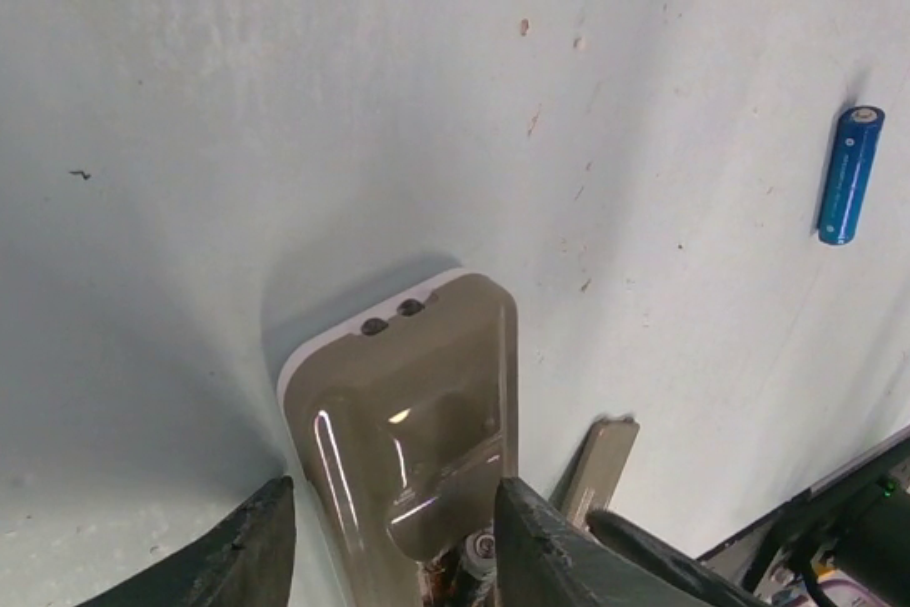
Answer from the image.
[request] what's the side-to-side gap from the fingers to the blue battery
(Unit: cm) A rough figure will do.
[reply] 13cm right
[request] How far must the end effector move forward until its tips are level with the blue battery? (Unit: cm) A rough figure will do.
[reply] about 10cm
